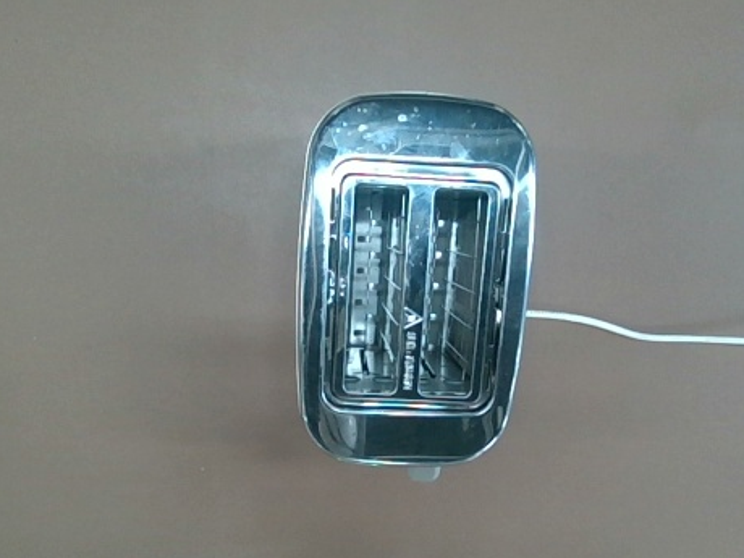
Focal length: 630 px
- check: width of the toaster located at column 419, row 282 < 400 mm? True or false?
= True
